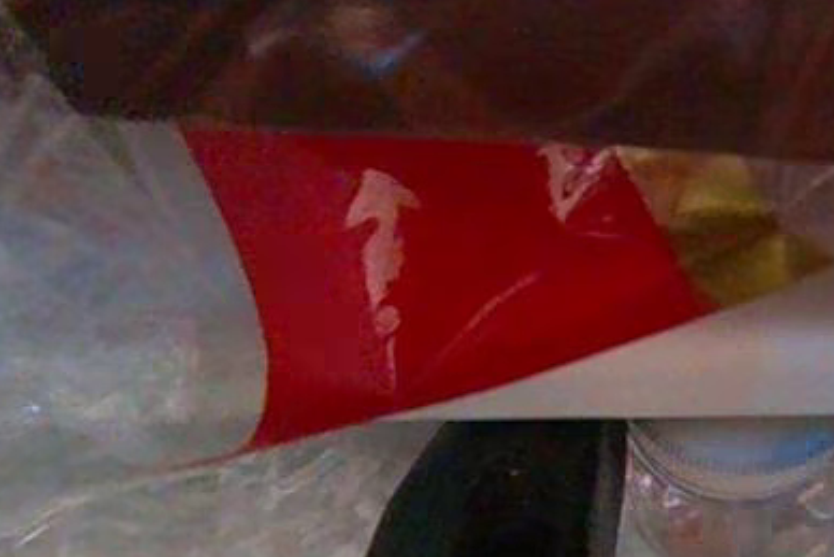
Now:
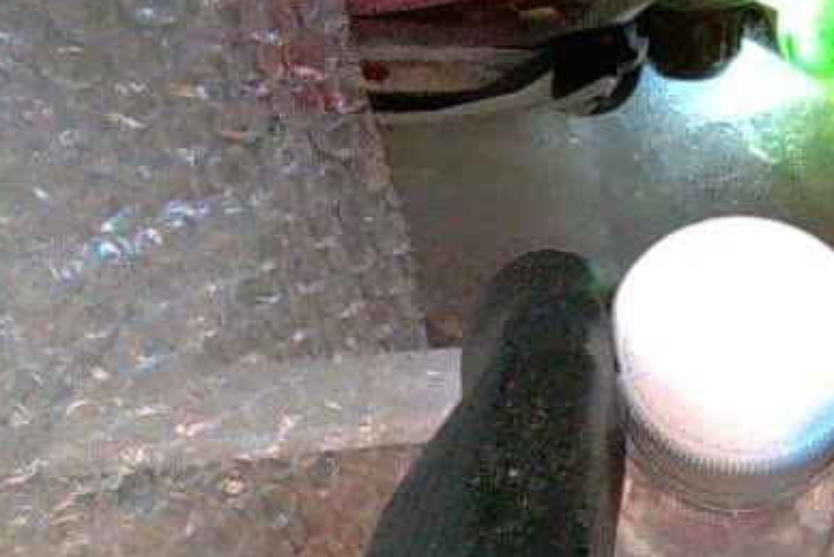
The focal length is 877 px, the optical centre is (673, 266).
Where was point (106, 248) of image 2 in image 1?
out of view
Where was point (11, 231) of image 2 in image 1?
out of view
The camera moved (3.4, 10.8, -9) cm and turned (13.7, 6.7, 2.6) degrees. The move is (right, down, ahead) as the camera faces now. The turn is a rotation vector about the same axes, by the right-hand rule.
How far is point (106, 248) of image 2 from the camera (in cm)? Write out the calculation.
Same point in image 1: out of view, so can't triangulate
Depth by eye ≈ 15.3 cm
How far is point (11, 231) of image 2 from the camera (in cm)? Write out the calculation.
Same point in image 1: out of view, so can't triangulate
Depth by eye ≈ 14.2 cm
